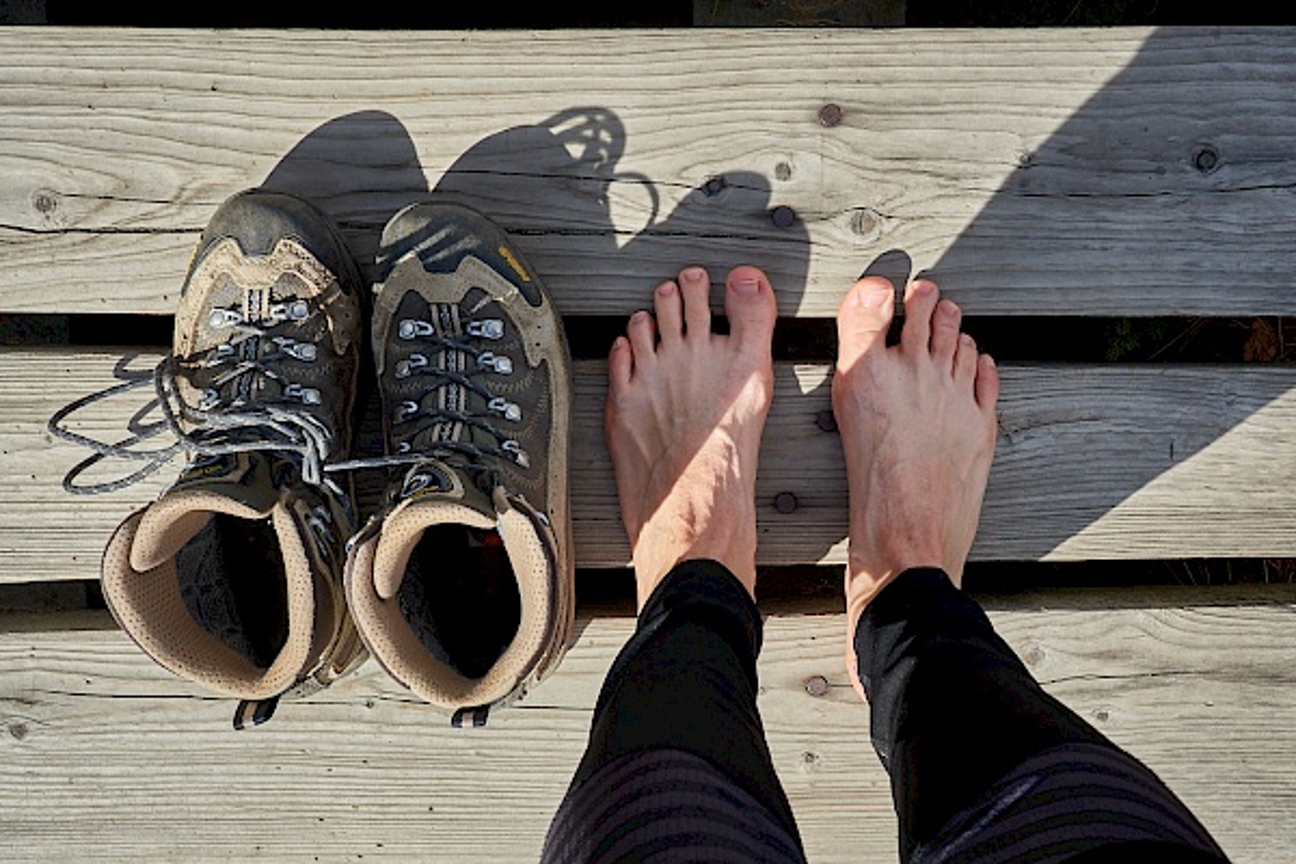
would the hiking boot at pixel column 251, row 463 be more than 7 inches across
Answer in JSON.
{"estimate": false}

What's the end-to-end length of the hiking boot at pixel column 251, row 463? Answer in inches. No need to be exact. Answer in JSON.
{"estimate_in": 11}

